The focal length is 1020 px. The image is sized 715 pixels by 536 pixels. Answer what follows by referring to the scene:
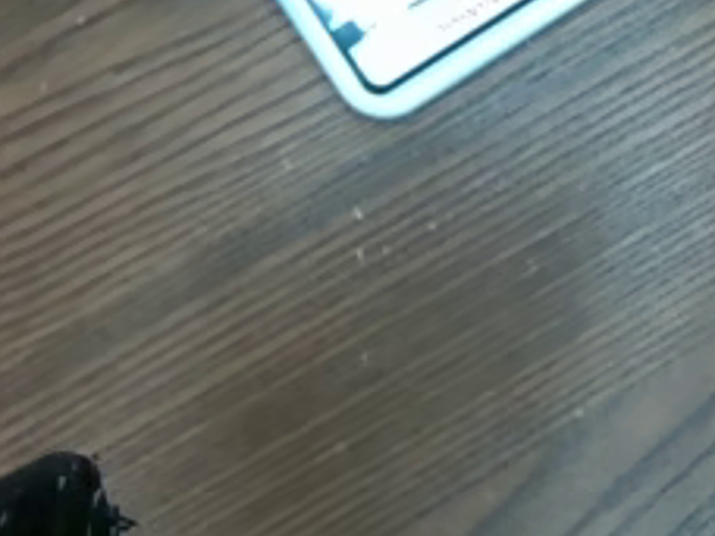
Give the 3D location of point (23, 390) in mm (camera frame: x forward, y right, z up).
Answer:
(295, -83, -30)

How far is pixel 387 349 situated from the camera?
0.925ft

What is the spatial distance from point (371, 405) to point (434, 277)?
0.124 feet

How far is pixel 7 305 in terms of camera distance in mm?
293

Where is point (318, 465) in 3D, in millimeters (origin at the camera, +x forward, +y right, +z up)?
(287, -8, -52)

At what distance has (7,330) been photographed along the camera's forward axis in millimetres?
294

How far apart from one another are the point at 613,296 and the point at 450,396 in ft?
0.168

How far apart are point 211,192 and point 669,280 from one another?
0.407 ft

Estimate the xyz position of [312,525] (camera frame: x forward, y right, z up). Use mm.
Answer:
(289, -10, -67)

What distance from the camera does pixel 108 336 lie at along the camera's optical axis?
291 mm

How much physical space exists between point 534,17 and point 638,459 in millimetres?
123

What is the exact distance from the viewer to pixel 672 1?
10.37 inches

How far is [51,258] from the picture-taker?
29.1cm

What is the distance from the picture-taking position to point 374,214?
0.916 ft

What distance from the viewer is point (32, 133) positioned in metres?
0.289

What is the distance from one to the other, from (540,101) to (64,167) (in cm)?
12.5

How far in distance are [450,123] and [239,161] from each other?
0.056 meters

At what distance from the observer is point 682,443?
0.274 m
